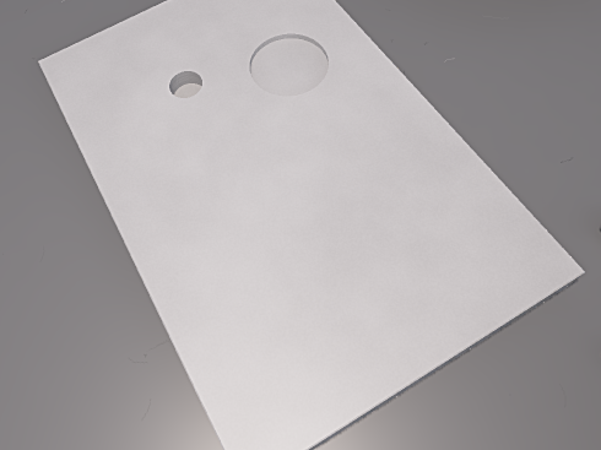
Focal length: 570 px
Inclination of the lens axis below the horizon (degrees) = 67
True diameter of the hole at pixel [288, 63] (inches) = 1.5
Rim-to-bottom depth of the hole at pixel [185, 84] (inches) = 0.4
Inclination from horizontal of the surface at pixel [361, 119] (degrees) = 0
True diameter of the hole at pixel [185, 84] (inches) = 0.6
